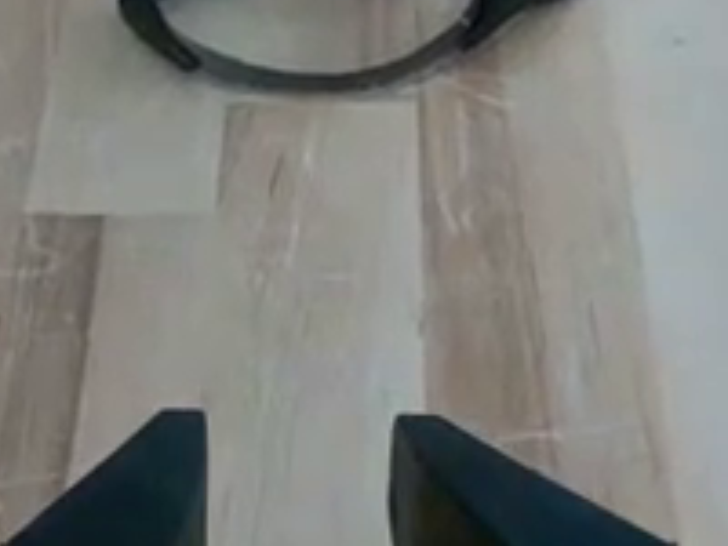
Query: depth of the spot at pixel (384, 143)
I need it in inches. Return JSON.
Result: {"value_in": 10.6}
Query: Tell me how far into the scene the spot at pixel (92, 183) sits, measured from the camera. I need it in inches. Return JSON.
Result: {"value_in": 10.4}
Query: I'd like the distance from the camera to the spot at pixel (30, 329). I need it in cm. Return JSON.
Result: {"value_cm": 24.4}
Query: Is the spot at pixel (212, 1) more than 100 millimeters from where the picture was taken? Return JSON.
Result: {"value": true}
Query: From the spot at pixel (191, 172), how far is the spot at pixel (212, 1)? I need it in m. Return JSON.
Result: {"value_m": 0.055}
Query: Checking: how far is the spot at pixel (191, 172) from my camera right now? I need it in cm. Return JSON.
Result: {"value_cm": 26.6}
